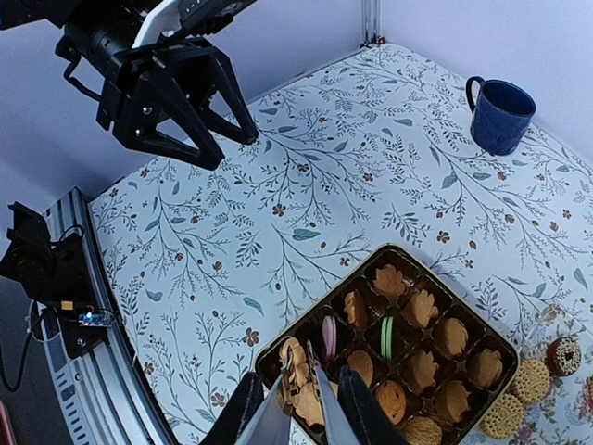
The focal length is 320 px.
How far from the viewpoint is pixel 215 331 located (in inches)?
12.75

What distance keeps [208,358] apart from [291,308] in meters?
0.11

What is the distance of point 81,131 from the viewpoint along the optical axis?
17.11 inches

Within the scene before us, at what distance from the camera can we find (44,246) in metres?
0.28

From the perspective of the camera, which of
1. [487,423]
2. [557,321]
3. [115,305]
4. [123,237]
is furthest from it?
[123,237]

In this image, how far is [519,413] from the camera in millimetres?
217

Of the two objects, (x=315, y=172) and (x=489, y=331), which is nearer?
(x=489, y=331)

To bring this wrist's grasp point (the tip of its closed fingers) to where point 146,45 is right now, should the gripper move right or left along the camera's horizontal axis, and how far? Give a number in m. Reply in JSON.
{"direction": "left", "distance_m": 0.108}

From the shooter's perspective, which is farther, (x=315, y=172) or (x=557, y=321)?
(x=315, y=172)

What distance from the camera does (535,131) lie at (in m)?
0.43

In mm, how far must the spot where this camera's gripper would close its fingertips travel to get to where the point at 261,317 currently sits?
244

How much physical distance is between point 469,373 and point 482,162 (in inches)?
11.82

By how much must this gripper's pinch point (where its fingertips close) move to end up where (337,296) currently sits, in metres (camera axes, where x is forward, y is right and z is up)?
(0.187, 0.035, -0.017)

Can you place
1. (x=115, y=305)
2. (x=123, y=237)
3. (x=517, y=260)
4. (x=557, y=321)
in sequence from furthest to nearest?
1. (x=123, y=237)
2. (x=115, y=305)
3. (x=517, y=260)
4. (x=557, y=321)

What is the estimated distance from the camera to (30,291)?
0.901ft

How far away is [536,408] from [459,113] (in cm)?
44.7

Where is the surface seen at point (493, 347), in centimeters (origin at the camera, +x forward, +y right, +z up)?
(23.6, 18.0, -11.6)

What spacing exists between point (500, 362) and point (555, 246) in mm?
203

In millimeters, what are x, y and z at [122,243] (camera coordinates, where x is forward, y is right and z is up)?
(405, -251, -33)

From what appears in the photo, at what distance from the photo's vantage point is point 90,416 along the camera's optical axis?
10.71 inches

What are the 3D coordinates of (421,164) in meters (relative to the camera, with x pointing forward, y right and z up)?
(0.415, 0.172, 0.078)

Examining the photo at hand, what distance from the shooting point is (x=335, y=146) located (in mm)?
452

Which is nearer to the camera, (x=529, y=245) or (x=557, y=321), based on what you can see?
(x=557, y=321)

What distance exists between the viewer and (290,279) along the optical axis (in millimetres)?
348

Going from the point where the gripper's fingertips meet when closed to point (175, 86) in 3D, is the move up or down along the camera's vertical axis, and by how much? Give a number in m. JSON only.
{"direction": "up", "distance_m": 0.139}

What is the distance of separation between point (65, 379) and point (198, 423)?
203mm

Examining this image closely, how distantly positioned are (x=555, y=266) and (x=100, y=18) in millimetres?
546
